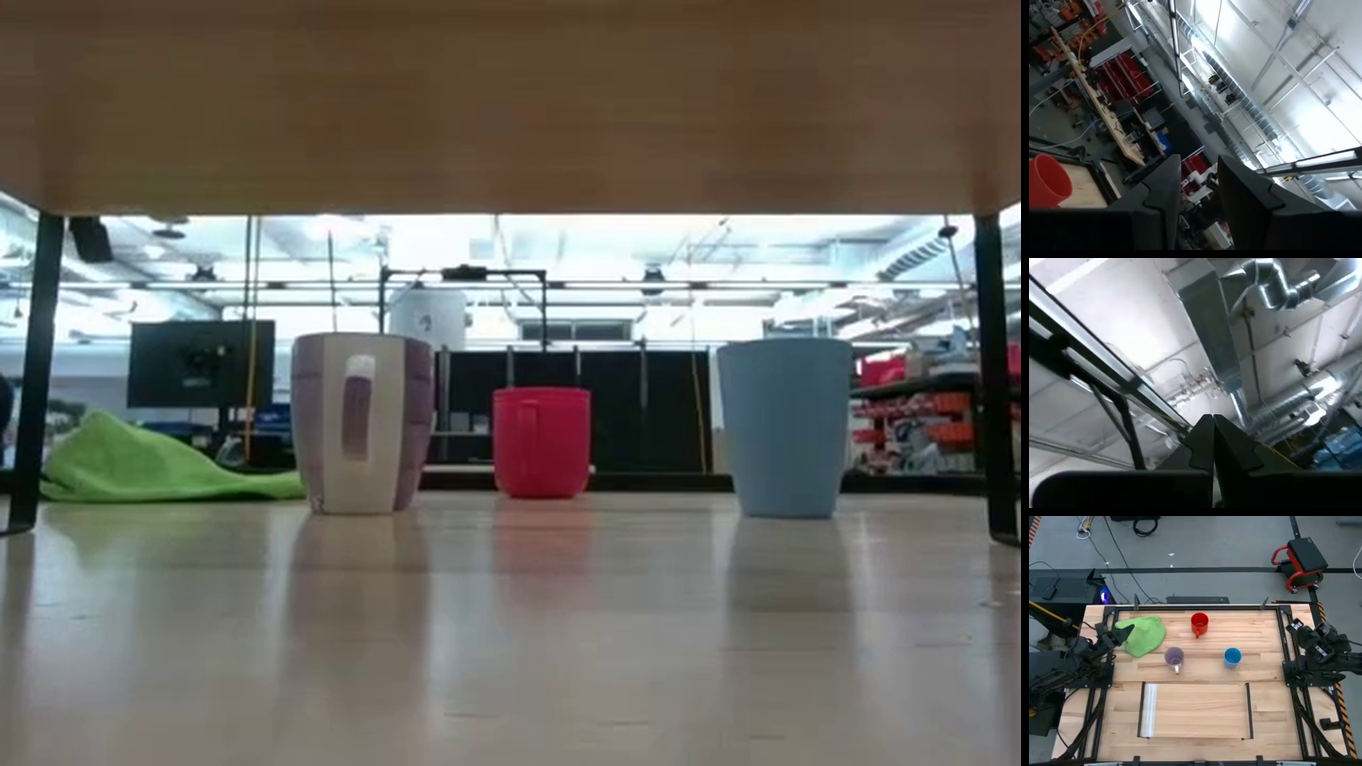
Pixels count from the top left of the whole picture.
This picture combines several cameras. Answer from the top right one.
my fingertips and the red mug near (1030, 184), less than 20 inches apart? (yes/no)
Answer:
yes
